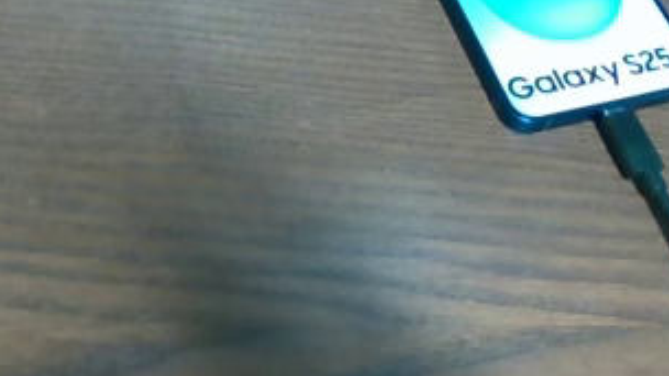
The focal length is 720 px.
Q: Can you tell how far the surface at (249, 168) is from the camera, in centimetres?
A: 21
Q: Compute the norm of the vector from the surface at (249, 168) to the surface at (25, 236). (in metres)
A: 0.07
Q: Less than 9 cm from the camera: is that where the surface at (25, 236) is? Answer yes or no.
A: No.
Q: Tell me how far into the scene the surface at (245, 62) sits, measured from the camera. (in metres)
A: 0.23
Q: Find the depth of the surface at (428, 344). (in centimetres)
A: 19
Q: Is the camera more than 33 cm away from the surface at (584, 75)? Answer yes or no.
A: No.
